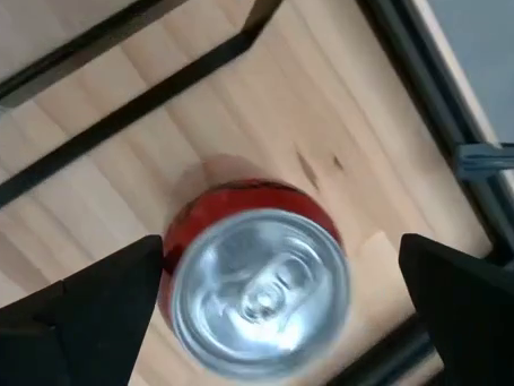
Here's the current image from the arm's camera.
wrist camera: gripper needs up or down to point at the black frame rail at (x=424, y=46)? Tell me briefly. The gripper should go up.
What translation of the gripper, in its own frame, lands the fingertips on the red can at (x=260, y=284)? Tell me briefly. The move is 0.3 in left, 0.4 in down and 0.1 in back.
Sideways, where's the black frame rail at (x=424, y=46) compared to the fingertips? Tell me briefly. That's 3.6 in right.
What is the distance between the camera and the black frame rail at (x=424, y=46)? Tell me briefly. Roughly 8.6 in.
